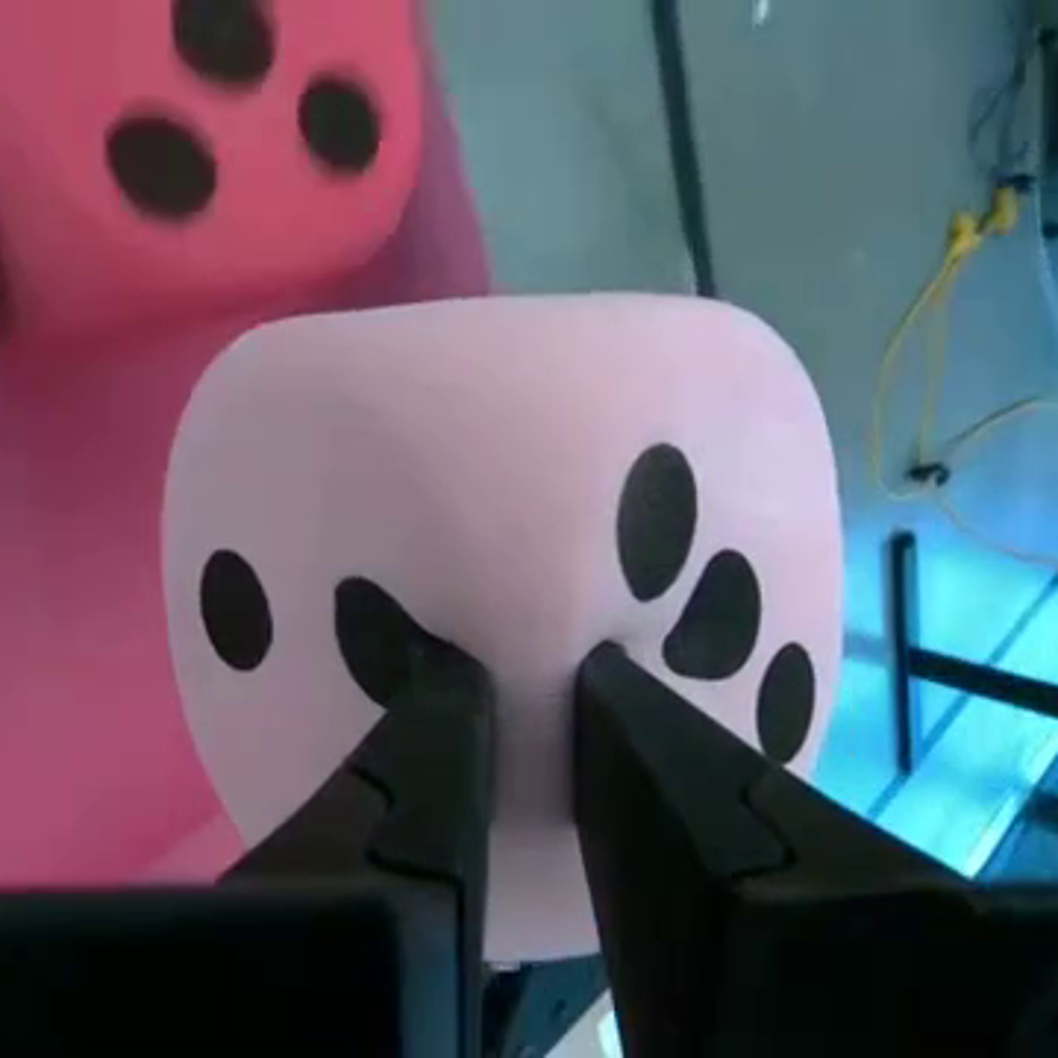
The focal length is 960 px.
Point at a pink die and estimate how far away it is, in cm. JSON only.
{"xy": [518, 474], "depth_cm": 9.6}
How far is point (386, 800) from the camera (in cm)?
6.9
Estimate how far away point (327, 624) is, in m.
0.111
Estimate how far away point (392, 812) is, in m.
0.067
